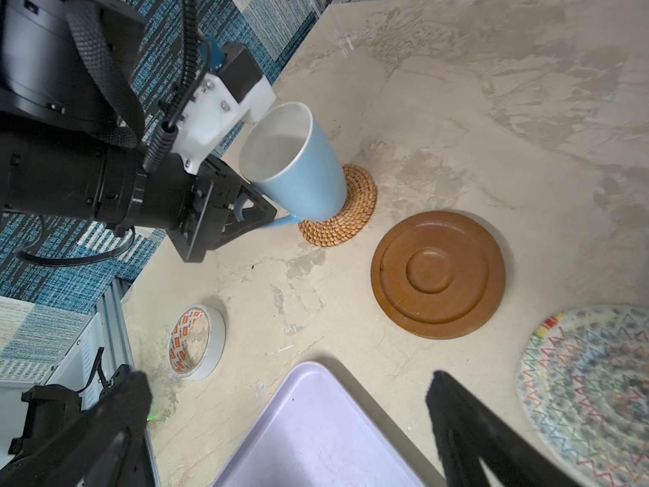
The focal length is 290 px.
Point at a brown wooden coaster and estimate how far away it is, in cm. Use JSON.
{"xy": [436, 269], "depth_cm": 26.3}
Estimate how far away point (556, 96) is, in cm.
26.7
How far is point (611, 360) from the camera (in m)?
0.182
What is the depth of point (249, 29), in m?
0.585
